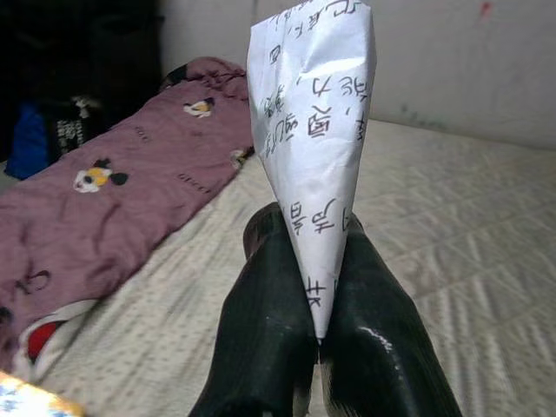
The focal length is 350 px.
<question>Estimate depth: pixel (79, 144).</question>
<answer>The camera is 128.7 cm from pixel (79, 144).</answer>
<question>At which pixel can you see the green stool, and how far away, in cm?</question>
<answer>I can't see the green stool here.</answer>
<question>How far is the paper slip from where the picture was taken?</question>
<answer>About 6.4 cm.</answer>
<question>Tell me if pixel (511, 221) is nearer to the camera than 200 cm. Reply YES or NO.</question>
<answer>YES</answer>
